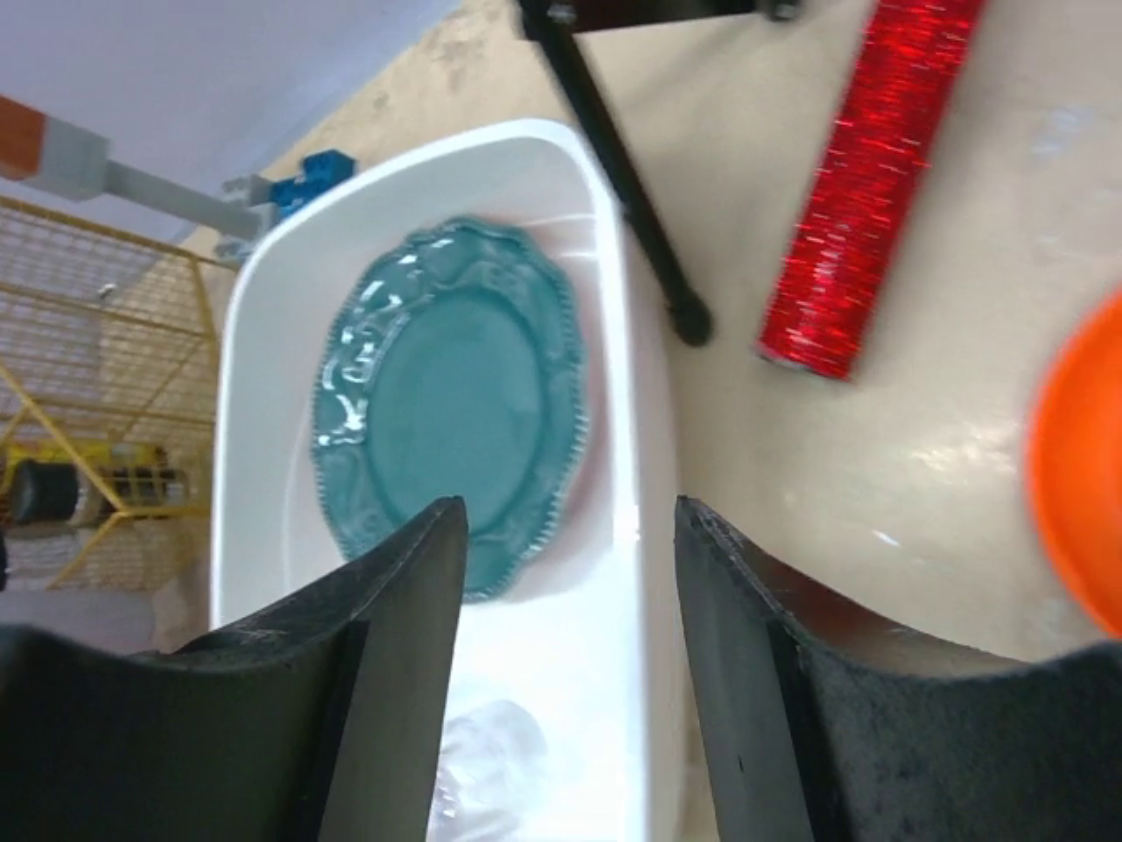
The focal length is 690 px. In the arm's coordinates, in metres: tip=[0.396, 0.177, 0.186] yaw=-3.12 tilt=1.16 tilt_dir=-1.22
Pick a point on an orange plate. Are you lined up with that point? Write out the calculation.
Orange plate: pixel (1077, 425)
Where the gripper would land, going straight down: (815, 531)
Gap right in the picture ≈ 0.093 m
Gap up in the picture ≈ 0.034 m
Picture right, in the arm's axes = (cos(yaw), sin(yaw)) = (cos(-3.12), sin(-3.12)) = (-1.000, -0.022)
Picture up, in the arm's axes = (-sin(yaw), cos(yaw)) = (0.022, -1.000)
Move = gap right · picture right + gap up · picture up = 0.093 · (-1.000, -0.022) + 0.034 · (0.022, -1.000) = (-0.092, -0.036) m
Goal = tip + move = (0.396, 0.177) + (-0.092, -0.036) = (0.304, 0.141) m
Distance to move = √((-0.092)² + (-0.036)²) = 0.099 m
Lined up (within 0.02 m)? 0.099 ≥ 0.02, so no
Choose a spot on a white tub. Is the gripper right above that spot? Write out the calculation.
White tub: pixel (582, 644)
Where the gripper would land, going straight down: (815, 531)
Gap right in the picture ≈ -0.114 m
Gap up in the picture ≈ -0.054 m
Picture right, in the arm's axes = (cos(yaw), sin(yaw)) = (cos(-3.12), sin(-3.12)) = (-1.000, -0.022)
Picture up, in the arm's axes = (-sin(yaw), cos(yaw)) = (0.022, -1.000)
Move = gap right · picture right + gap up · picture up = -0.114 · (-1.000, -0.022) + (-0.054) · (0.022, -1.000) = (0.113, 0.057) m
Goal = tip + move = (0.396, 0.177) + (0.113, 0.057) = (0.509, 0.234) m
Distance to move = √(0.113² + 0.057²) = 0.127 m
Lined up (within 0.02 m)? 0.127 ≥ 0.02, so no
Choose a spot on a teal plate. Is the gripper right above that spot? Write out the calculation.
Teal plate: pixel (449, 390)
Where the gripper would land, going straight down: (815, 531)
Gap right in the picture ≈ -0.182 m
Gap up in the picture ≈ 0.078 m
Picture right, in the arm's axes = (cos(yaw), sin(yaw)) = (cos(-3.12), sin(-3.12)) = (-1.000, -0.022)
Picture up, in the arm's axes = (-sin(yaw), cos(yaw)) = (0.022, -1.000)
Move = gap right · picture right + gap up · picture up = -0.182 · (-1.000, -0.022) + 0.078 · (0.022, -1.000) = (0.184, -0.074) m
Goal = tip + move = (0.396, 0.177) + (0.184, -0.074) = (0.580, 0.103) m
Distance to move = √(0.184² + (-0.074)²) = 0.198 m
Lined up (within 0.02 m)? 0.198 ≥ 0.02, so no
